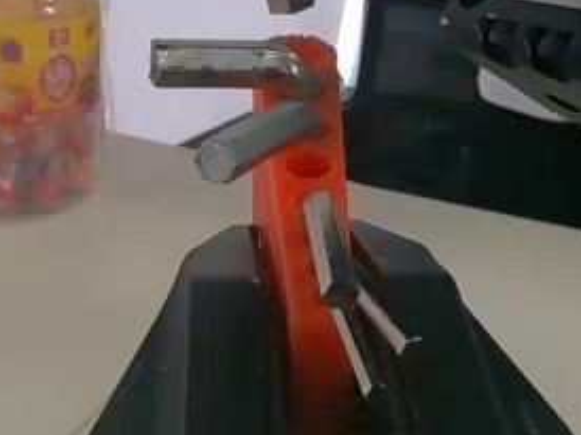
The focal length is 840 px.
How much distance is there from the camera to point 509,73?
0.417 feet

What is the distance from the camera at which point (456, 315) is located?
0.073 metres

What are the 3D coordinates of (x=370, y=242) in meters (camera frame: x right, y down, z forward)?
(0.008, 0.002, 0.084)

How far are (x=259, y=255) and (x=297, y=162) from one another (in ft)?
0.034

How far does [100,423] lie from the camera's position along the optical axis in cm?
6.6

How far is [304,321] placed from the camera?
74 mm

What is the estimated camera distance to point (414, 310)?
73mm

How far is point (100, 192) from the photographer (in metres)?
0.669

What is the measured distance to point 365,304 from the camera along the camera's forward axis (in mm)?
74

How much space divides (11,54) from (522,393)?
53.6 cm

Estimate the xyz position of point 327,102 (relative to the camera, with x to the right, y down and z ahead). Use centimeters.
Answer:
(0.4, -1.2, 8.6)

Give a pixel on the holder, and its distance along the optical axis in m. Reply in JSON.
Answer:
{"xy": [319, 393], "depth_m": 0.073}

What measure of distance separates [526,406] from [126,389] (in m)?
0.032

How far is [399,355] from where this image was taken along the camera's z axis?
0.226 feet
